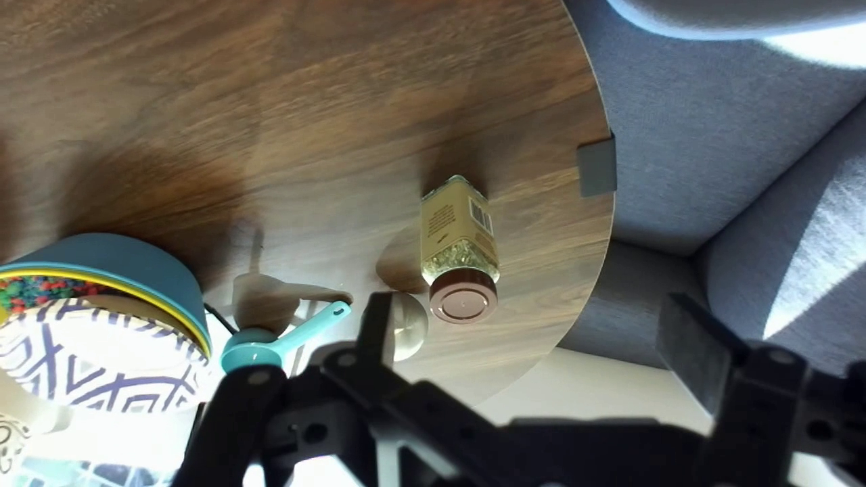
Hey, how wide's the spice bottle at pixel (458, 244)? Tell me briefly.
Width-wise, the spice bottle at pixel (458, 244) comes in at 2.0 inches.
